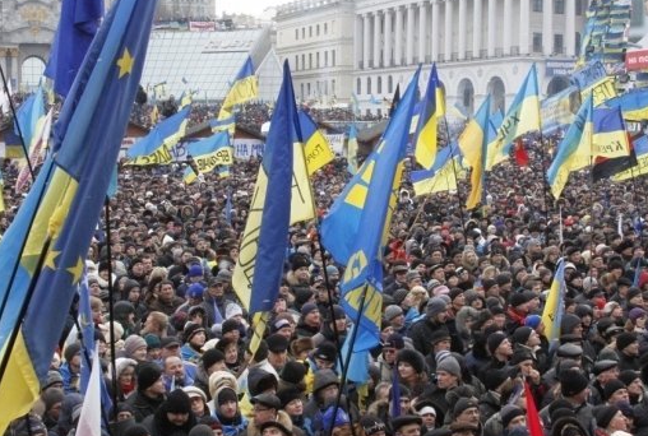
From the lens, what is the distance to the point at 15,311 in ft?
13.5

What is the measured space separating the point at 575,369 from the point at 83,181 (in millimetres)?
3863

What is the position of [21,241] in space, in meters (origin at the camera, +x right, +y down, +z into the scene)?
(-1.00, 0.08, 4.24)

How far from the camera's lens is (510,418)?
6.50 metres

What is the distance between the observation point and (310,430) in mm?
6772

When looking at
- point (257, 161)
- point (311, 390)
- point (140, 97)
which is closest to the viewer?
point (311, 390)

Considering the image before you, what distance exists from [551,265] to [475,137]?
3.39m

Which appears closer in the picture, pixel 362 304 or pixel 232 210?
pixel 362 304

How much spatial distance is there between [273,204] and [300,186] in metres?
1.25

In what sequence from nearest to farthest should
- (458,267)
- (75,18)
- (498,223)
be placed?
(75,18) → (458,267) → (498,223)

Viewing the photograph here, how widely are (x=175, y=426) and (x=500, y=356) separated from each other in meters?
2.69

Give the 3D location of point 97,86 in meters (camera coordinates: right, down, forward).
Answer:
(-0.75, -0.44, 4.24)

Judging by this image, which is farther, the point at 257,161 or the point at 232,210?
the point at 257,161

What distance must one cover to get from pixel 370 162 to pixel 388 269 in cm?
473

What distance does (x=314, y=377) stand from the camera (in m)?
7.30

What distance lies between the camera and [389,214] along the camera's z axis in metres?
7.01

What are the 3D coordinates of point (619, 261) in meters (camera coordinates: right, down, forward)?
(2.99, 0.44, 12.76)

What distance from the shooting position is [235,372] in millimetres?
8248

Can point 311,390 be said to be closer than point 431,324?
Yes

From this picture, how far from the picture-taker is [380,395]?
7153 mm

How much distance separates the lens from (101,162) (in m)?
4.25

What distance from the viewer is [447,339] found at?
8.83 metres

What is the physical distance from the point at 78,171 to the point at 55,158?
8cm
